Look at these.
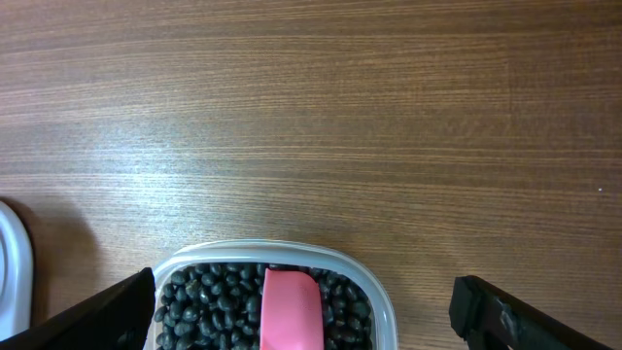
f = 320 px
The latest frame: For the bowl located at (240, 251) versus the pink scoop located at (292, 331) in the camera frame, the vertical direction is up.
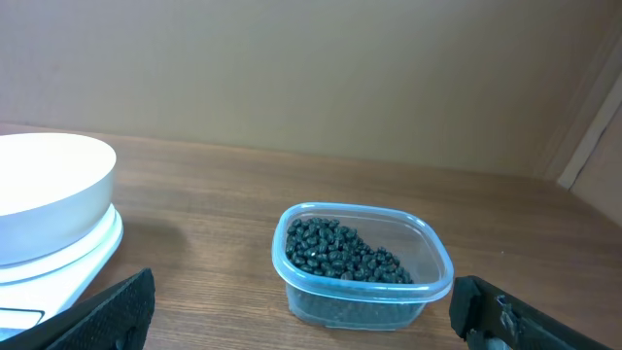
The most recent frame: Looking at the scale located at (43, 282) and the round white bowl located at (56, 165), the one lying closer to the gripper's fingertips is the scale.
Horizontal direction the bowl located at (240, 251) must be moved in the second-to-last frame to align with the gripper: right.
